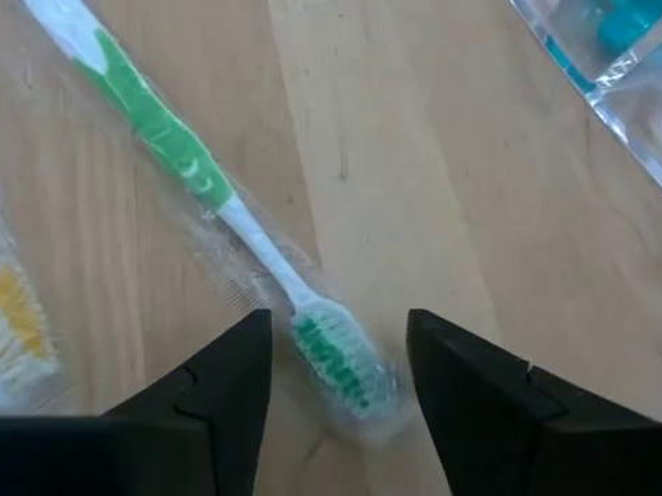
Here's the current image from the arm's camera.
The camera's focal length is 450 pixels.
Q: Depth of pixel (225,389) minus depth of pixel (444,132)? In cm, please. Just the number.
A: -8.2
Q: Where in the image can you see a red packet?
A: No red packet in this image
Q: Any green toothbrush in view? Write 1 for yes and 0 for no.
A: 1
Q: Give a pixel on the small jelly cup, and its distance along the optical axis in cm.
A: Can't see any small jelly cup
